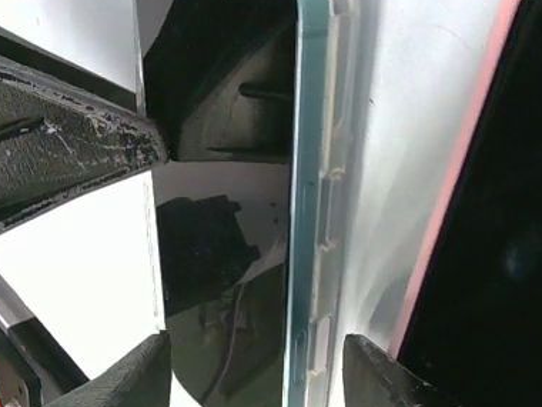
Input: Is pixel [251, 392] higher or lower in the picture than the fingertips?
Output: Lower.
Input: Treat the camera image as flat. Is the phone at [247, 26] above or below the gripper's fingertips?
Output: Above.
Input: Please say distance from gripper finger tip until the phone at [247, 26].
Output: 0.078 meters.
